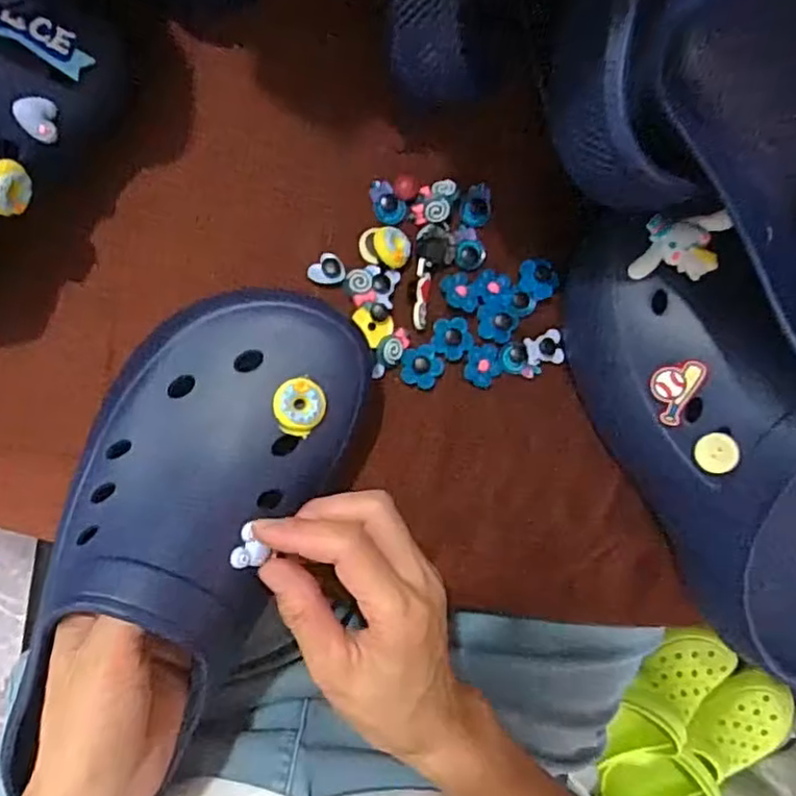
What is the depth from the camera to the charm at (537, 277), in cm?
39.1
